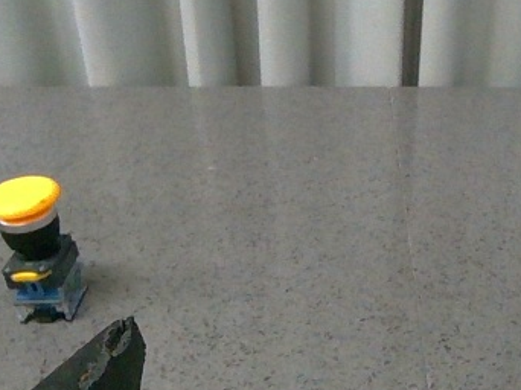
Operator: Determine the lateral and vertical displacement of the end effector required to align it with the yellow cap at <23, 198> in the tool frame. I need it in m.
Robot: It's 0.164 meters left and 0.089 meters down.
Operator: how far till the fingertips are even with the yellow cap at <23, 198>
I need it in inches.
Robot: Around 7.8 inches to go.
